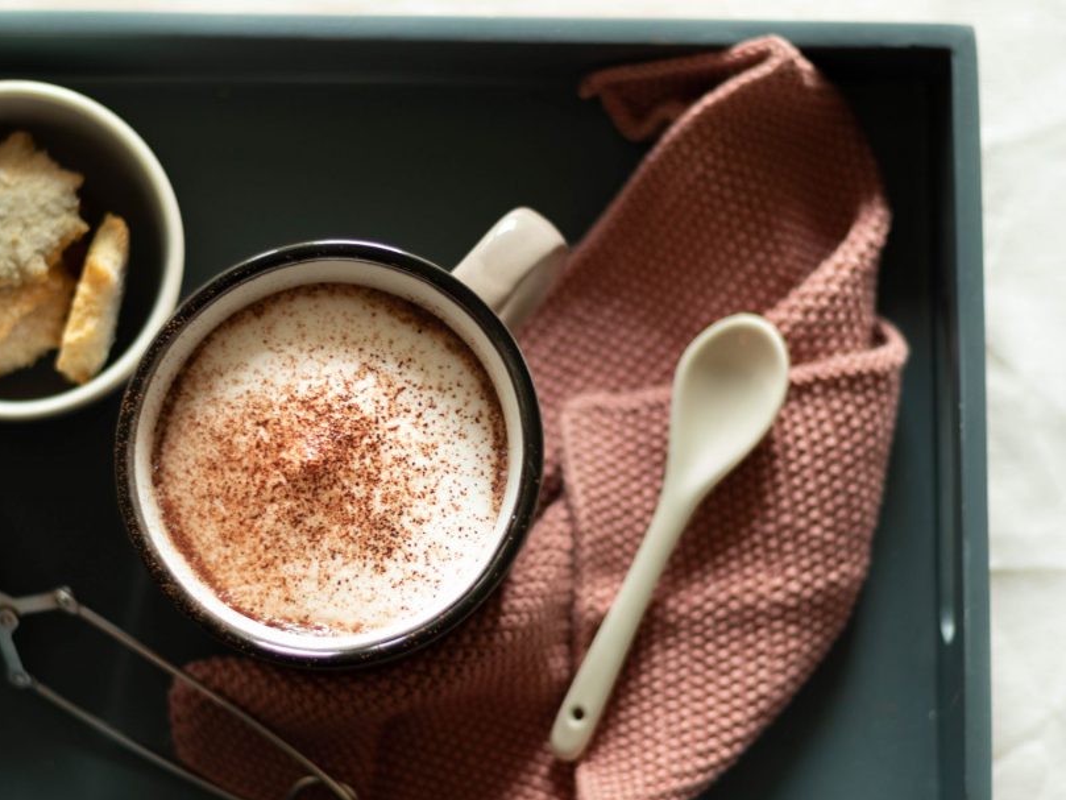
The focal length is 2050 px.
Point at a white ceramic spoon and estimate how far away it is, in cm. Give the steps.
Position in the image: (696, 463)
Opposite edges: (563, 758), (762, 318)
Size in the image = √((762 − 563)² + (758 − 318)²) = 483 px
Real size ≈ 12.2 cm
Depth = focal length × real size / size in the image = 2050 × 12.2 / 483 = 51.8 cm
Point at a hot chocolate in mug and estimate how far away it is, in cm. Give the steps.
Position in the image: (341, 444)
Opposite edges: (179, 606), (552, 226)
Size in the image = √((552 − 179)² + (606 − 226)²) = 532 px
Real size ≈ 12.6 cm
Depth = focal length × real size / size in the image = 2050 × 12.6 / 532 = 48.6 cm
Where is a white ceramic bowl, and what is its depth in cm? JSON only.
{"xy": [100, 194], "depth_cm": 52.8}
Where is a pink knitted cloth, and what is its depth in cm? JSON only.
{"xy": [604, 421], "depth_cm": 53.3}
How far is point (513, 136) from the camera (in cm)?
54.2
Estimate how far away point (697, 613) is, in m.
0.525
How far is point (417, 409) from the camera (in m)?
0.488
